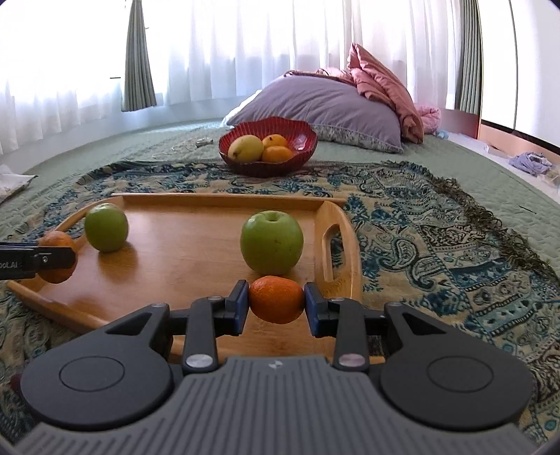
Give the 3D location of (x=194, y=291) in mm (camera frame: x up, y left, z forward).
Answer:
(-61, 73, 221)

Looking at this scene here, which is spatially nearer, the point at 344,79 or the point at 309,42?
the point at 344,79

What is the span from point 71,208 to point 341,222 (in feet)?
1.610

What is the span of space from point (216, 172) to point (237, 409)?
1.681 feet

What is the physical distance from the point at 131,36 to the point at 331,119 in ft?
4.875

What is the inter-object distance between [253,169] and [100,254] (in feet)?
1.054

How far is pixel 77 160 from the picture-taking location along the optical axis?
85.4cm

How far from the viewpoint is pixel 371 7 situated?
110.1cm

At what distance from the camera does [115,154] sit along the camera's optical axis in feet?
2.791

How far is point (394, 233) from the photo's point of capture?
30.0 centimetres

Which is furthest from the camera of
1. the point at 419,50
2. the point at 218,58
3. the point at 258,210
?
the point at 218,58

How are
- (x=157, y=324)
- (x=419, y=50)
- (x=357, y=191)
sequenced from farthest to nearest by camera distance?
1. (x=419, y=50)
2. (x=357, y=191)
3. (x=157, y=324)

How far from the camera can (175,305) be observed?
0.675 feet

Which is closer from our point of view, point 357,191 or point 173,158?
point 357,191

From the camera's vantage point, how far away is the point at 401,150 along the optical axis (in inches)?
28.25

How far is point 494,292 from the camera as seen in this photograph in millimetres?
195

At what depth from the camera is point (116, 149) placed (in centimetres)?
95.8

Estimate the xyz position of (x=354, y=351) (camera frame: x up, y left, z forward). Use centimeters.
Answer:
(-3.4, -2.0, 6.0)

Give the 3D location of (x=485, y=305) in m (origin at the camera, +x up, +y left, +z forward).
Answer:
(-0.080, -0.203, 0.183)

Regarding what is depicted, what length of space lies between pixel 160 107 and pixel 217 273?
71.04 inches

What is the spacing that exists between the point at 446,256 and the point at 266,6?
1684mm

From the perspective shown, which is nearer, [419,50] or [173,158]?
[173,158]

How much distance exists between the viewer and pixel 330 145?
2.590 feet
